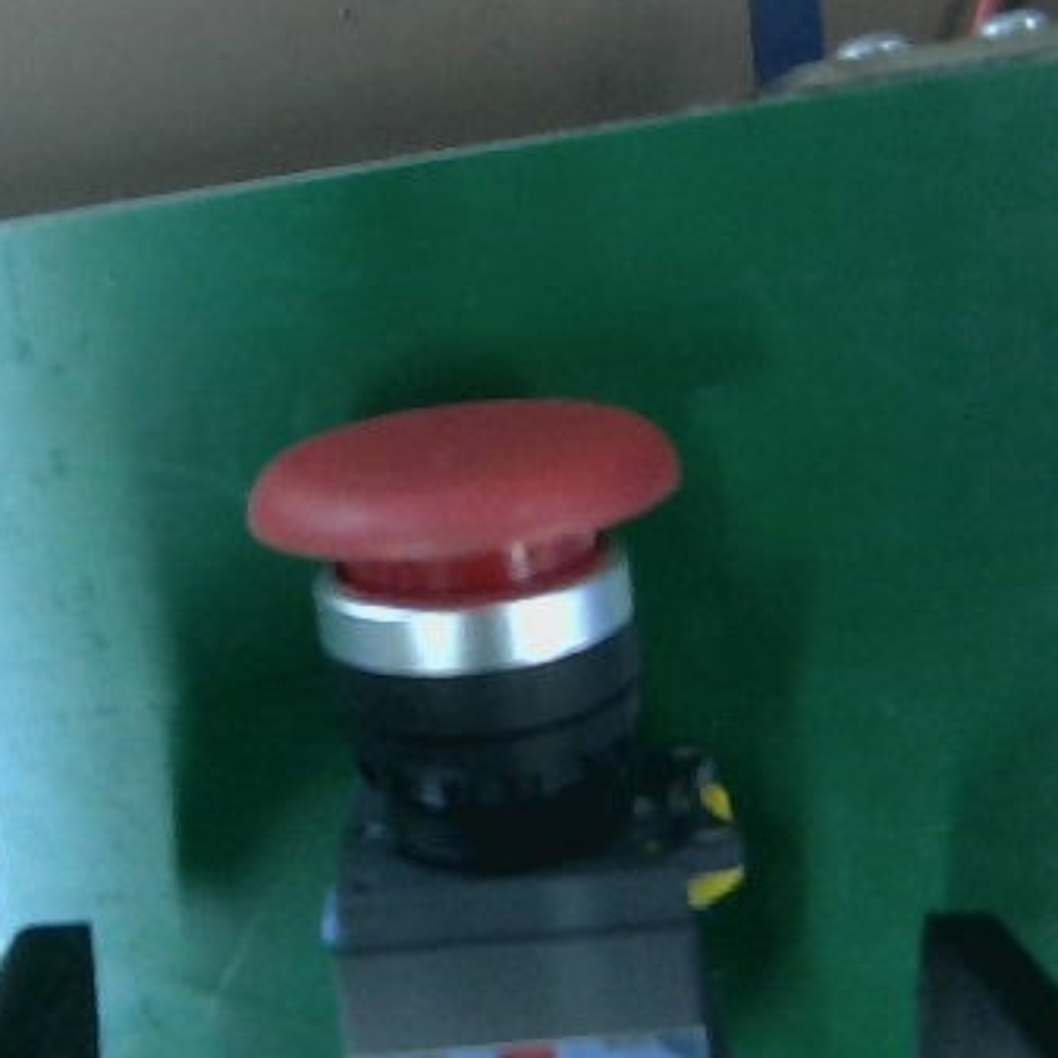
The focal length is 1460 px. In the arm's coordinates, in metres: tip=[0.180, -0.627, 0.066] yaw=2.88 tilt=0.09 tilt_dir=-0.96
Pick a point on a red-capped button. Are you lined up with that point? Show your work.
Red-capped button: pixel (444, 500)
Going straight down, the gripper lands at: (499, 962)
Error right in the picture: about -0.004 m
Error up in the picture: about 0.054 m
Picture right, in the arm's axes = (cos(yaw), sin(yaw)) = (cos(2.88), sin(2.88)) = (-0.966, 0.259)
Picture up, in the arm's axes = (-sin(yaw), cos(yaw)) = (-0.259, -0.966)
Move = error right * picture right + error up * picture up = -0.004 * (-0.966, 0.259) + 0.054 * (-0.259, -0.966) = (-0.010, -0.053) m
Goal = tip + move = (0.180, -0.627) + (-0.010, -0.053) = (0.170, -0.680) m
Distance to move = sqrt((-0.010)^2 + (-0.053)^2) = 0.054 m
Lined up (within 0.02 m)? 0.054 >= 0.02, so no
